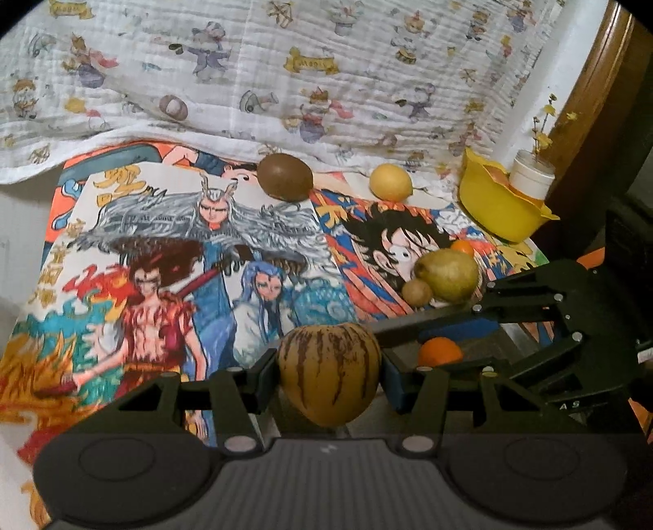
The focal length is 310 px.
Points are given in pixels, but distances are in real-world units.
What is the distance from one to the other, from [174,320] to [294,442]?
0.148 m

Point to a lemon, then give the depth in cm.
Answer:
[391,182], 39.9 cm

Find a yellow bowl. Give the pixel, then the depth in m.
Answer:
(496, 203), 0.445 m

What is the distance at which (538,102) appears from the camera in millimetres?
422

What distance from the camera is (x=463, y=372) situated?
16.6 cm

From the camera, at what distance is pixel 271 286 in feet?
0.775

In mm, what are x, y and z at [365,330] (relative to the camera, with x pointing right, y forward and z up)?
(17, 140, -23)

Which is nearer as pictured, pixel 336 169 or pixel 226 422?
pixel 226 422

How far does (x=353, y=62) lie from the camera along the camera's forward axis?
309mm

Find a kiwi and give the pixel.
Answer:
(285, 177)

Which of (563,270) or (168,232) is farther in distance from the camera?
(168,232)

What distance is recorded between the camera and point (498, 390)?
8.6 cm

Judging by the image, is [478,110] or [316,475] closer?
[316,475]

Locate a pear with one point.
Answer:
(449, 274)

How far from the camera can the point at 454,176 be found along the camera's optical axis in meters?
0.556

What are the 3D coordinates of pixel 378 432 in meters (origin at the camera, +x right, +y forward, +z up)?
(0.032, 0.179, -0.099)

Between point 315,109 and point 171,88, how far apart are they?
0.185 m

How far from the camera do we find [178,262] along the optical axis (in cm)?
21.2

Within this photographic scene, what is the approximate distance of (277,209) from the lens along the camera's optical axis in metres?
0.317

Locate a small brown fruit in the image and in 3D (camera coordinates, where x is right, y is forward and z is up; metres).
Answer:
(416, 292), at (0.080, 0.271, -0.009)

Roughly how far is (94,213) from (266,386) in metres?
0.227

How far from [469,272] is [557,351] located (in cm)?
14.8

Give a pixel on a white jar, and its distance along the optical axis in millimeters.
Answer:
[533,173], 402 millimeters
